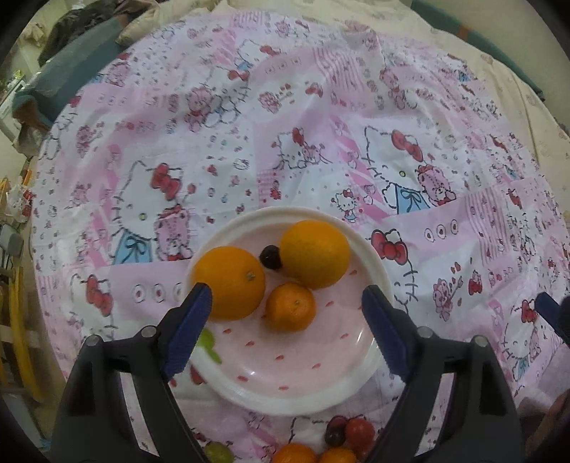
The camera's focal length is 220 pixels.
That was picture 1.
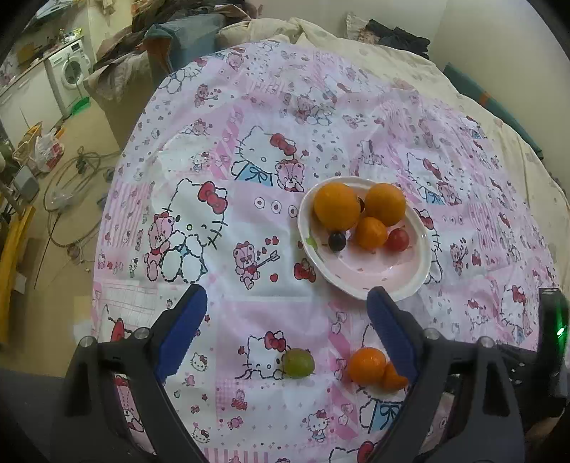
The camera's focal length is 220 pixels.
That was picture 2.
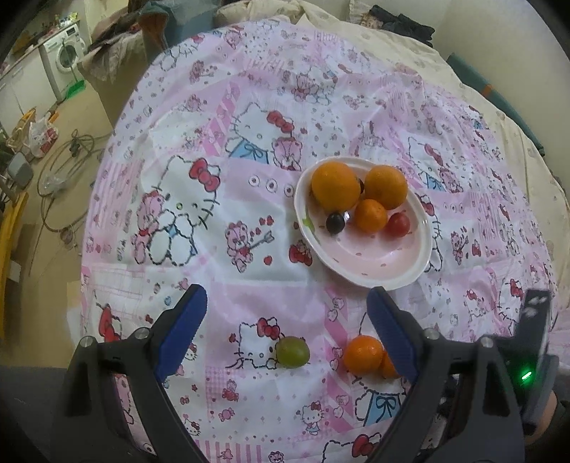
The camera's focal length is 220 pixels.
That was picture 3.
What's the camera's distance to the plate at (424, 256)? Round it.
It's about 24 centimeters away.
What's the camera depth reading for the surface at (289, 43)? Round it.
I'd say 43 centimeters.
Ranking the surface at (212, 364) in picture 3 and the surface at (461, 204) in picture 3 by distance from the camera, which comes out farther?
The surface at (461, 204) in picture 3 is more distant.
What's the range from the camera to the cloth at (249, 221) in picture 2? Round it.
About 26 centimeters from the camera.
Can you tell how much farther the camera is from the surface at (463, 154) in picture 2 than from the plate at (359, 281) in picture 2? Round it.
Around 20 centimeters deeper.
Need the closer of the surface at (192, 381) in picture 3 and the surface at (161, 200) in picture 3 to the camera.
The surface at (192, 381) in picture 3 is closer.
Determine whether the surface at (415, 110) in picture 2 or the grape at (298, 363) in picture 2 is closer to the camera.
The grape at (298, 363) in picture 2 sits closer.
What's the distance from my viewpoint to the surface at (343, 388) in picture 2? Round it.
The camera is 19 centimeters from the surface at (343, 388) in picture 2.
